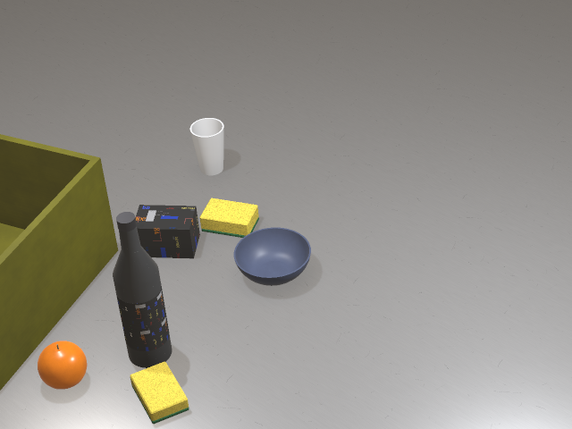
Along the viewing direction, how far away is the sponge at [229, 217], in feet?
7.8 feet
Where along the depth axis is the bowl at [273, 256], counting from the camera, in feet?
7.7 feet
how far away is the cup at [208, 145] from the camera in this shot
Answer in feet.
8.2 feet
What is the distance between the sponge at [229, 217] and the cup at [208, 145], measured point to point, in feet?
0.6 feet
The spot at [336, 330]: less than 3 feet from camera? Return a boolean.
False
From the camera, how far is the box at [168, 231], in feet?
7.6 feet
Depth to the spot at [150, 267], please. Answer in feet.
6.7 feet
